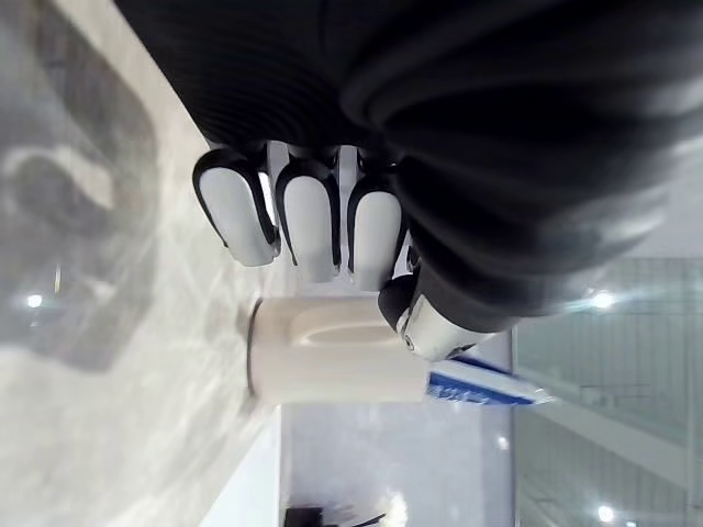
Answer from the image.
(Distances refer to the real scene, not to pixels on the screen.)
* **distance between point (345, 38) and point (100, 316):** 7.7 centimetres
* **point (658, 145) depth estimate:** 4.3 centimetres
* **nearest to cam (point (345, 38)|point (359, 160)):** point (345, 38)
